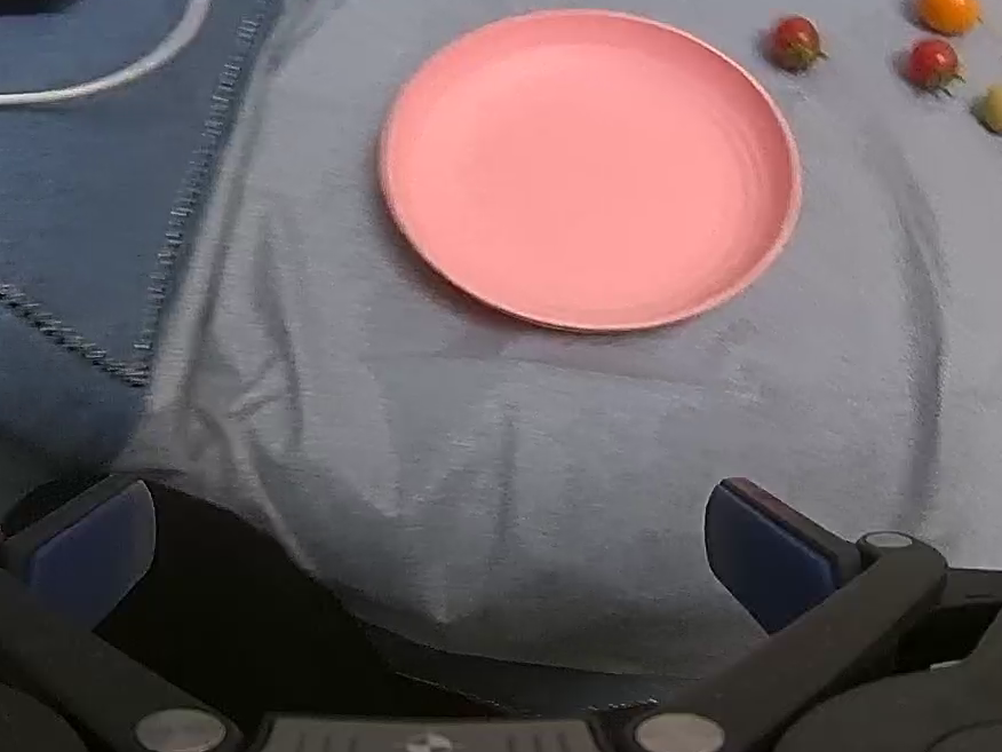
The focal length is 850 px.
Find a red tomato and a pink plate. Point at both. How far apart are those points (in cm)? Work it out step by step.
Red tomato: pixel (930, 63), depth ≈ 41.8 cm
Pink plate: pixel (581, 167), depth ≈ 41.1 cm
Offset across the image ≈ 22.3 cm
Depth offset = 41.8 - 41.1 = 0.7 cm
Straight-line distance = √(offset across the image² + depth offset²) = √(22.3² + 0.7²) = 22.3 cm
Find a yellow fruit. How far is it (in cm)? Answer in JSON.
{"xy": [1001, 110], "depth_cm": 39.9}
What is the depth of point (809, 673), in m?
0.067
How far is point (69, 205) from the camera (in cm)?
29.4
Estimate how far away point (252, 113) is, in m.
0.438
